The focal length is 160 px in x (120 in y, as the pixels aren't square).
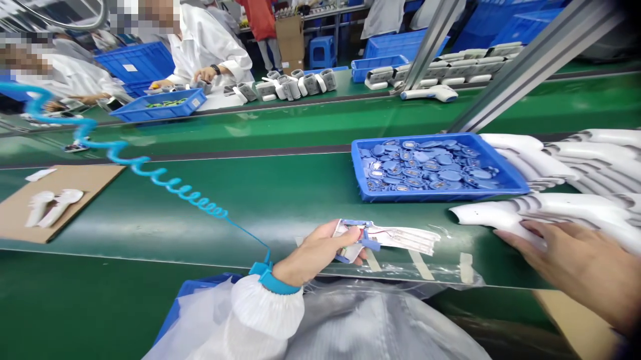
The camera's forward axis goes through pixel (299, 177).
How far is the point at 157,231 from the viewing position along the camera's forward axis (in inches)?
14.94

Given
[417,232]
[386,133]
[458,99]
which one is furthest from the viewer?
[386,133]

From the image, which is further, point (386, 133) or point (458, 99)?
point (386, 133)

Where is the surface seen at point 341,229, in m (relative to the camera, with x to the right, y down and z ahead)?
(0.075, 0.121, 0.276)

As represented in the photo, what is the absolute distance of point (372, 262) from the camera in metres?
0.27

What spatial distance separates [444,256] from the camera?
259 mm

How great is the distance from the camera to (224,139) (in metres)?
1.54

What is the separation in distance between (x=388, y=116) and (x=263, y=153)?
59.5 centimetres

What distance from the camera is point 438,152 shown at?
32.2 centimetres

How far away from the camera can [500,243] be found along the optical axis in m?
0.26

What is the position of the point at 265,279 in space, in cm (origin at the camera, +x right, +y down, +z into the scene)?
(-4.5, 18.3, 21.1)

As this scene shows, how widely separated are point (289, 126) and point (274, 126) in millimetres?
141

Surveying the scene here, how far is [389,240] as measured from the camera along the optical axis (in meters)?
0.24

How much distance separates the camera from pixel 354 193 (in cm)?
35.5

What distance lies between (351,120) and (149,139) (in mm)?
1790

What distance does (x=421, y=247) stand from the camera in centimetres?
22.7

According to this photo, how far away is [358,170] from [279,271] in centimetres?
25.7

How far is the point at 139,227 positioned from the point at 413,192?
62.5 centimetres

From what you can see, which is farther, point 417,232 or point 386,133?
point 386,133

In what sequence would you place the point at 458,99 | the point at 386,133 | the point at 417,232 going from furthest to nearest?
1. the point at 386,133
2. the point at 458,99
3. the point at 417,232

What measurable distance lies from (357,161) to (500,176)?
0.24m

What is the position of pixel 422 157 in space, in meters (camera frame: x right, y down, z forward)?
(0.252, -0.056, 0.317)
